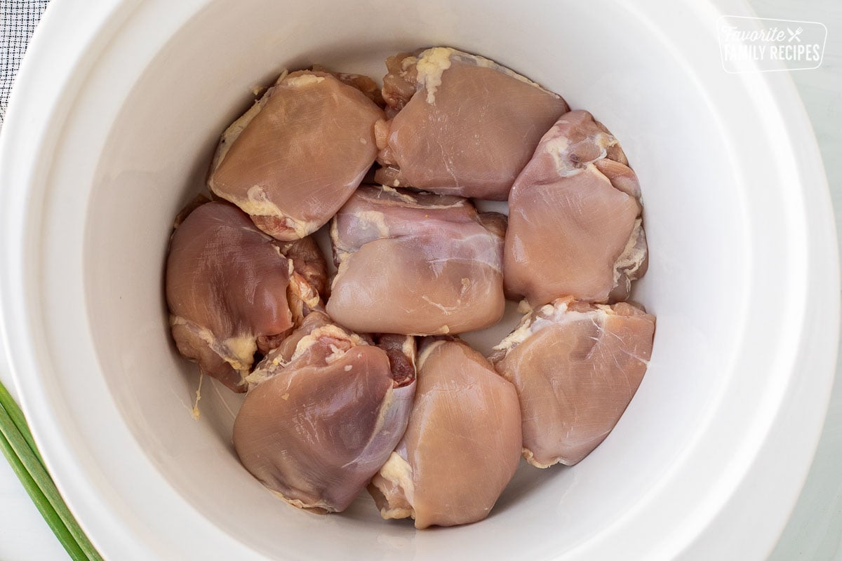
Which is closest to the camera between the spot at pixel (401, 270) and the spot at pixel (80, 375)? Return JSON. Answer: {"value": "spot at pixel (80, 375)"}
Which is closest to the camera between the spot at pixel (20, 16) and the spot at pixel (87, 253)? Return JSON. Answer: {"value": "spot at pixel (87, 253)"}
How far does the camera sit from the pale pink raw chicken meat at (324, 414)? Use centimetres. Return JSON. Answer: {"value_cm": 37.7}
